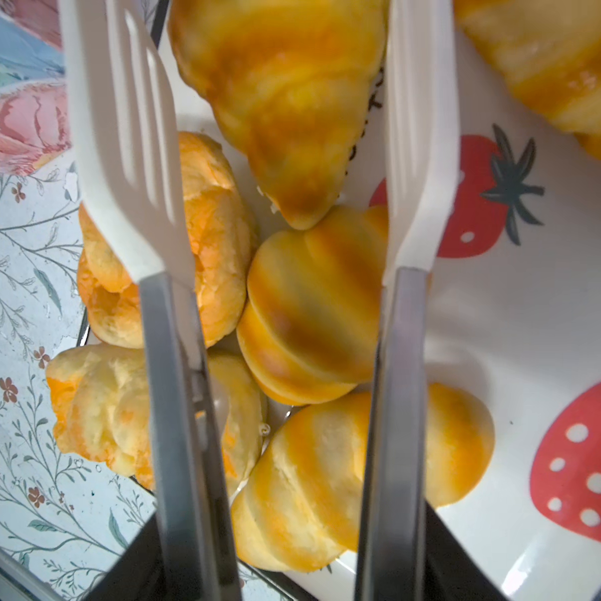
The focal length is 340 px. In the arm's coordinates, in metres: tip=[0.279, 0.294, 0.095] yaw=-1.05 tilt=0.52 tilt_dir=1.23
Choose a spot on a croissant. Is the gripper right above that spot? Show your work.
Croissant: at (307, 332)
Going straight down, the gripper lands at: (331, 413)
Error right in the picture ~ -0.003 m
Error up in the picture ~ 0.036 m
Picture right, in the arm's axes = (cos(yaw), sin(yaw)) = (cos(-1.05), sin(-1.05)) = (0.498, -0.867)
Picture up, in the arm's axes = (-sin(yaw), cos(yaw)) = (0.867, 0.498)
Move = error right * picture right + error up * picture up = -0.003 * (0.498, -0.867) + 0.036 * (0.867, 0.498) = (0.030, 0.021) m
Target = tip + move = (0.279, 0.294) + (0.030, 0.021) = (0.309, 0.315) m
Length of the move = sqrt(0.030**2 + 0.021**2) = 0.037 m
Lined up (within 0.02 m)? 0.037 >= 0.02, so no
